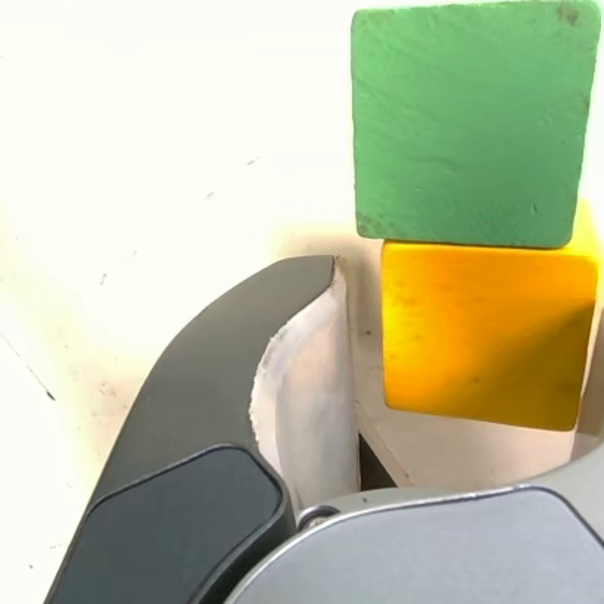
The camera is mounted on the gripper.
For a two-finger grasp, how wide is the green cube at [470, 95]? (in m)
Something like 0.039 m.
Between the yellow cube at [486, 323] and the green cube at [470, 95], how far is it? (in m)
They're about 0.042 m apart.
